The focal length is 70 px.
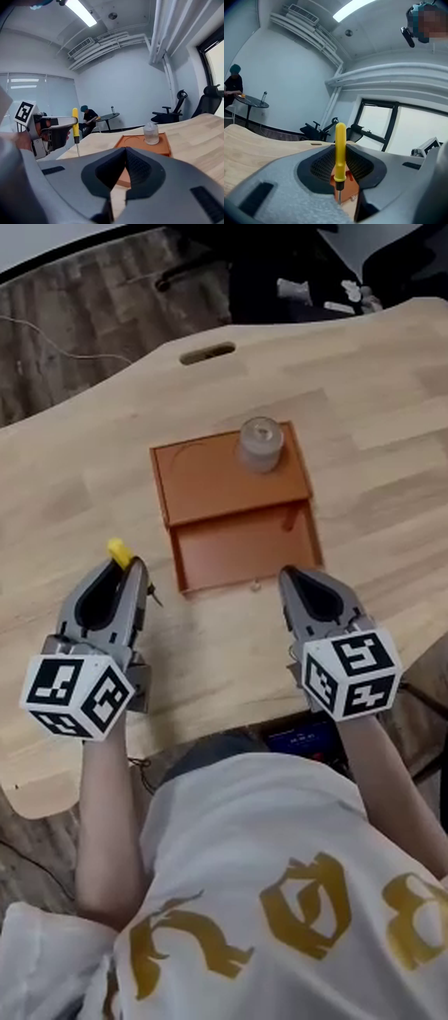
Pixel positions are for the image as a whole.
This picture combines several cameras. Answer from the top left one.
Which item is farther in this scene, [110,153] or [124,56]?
[124,56]

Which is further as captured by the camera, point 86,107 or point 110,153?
point 86,107

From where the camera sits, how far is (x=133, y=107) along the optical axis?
6.744 ft

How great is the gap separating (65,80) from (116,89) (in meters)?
1.824

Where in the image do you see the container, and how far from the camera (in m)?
(151, 134), 0.248 m

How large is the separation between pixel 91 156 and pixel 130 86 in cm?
214.6

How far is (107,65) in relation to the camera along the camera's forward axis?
2.131 metres

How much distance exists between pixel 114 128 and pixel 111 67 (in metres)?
2.076

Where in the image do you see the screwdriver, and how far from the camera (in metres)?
(75, 126), 0.204 metres

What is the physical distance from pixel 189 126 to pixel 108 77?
2.347 metres

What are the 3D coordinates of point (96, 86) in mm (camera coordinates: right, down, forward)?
(-564, -898, 2393)

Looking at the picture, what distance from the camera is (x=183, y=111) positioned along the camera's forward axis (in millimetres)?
1079

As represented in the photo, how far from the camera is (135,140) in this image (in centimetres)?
33.0

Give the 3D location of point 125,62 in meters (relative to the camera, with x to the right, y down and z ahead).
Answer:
(0.364, -1.552, 1.898)

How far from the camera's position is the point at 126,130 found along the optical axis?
2.258 meters

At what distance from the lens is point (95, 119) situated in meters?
1.968

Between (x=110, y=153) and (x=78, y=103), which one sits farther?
(x=78, y=103)

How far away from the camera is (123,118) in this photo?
2256 mm

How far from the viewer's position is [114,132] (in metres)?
2.426
